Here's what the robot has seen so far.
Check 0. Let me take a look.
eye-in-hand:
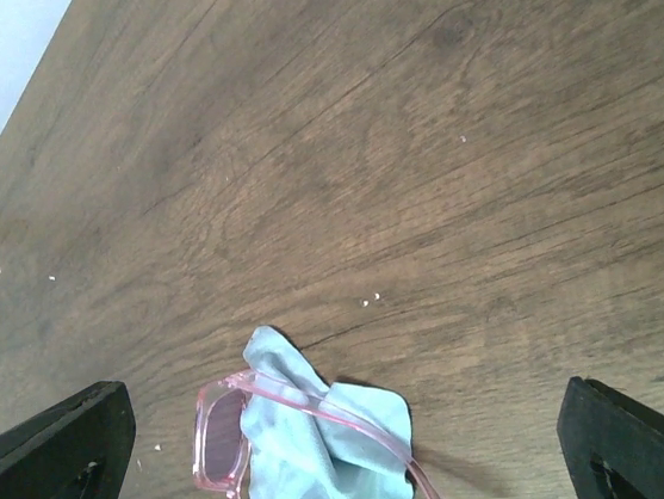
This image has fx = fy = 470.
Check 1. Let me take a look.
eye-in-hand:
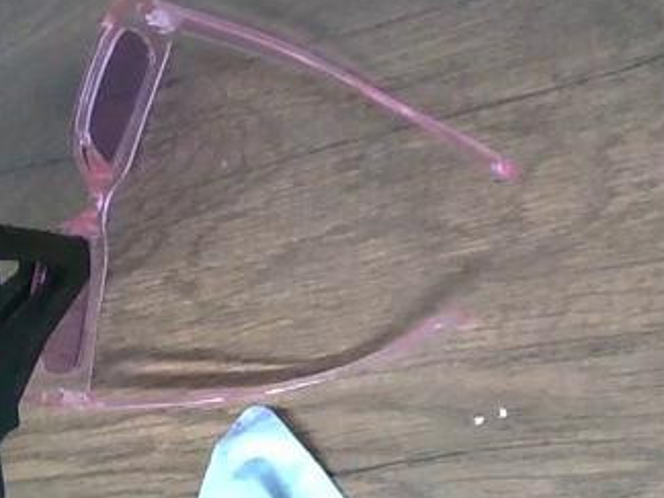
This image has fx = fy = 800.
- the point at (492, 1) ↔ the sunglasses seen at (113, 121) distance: 14.8 centimetres
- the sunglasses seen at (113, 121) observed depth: 31.2 centimetres
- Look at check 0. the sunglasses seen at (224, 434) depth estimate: 26.4 centimetres
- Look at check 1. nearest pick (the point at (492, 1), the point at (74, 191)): the point at (492, 1)
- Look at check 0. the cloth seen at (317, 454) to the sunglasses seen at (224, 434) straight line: 6.2 centimetres
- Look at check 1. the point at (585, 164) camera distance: 25.5 centimetres
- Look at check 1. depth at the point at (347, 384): 26.7 centimetres
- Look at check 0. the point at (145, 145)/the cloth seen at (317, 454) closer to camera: the cloth seen at (317, 454)
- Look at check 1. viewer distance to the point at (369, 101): 28.3 centimetres
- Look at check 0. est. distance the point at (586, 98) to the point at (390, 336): 12.7 centimetres
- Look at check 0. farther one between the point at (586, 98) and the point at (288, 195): the point at (288, 195)
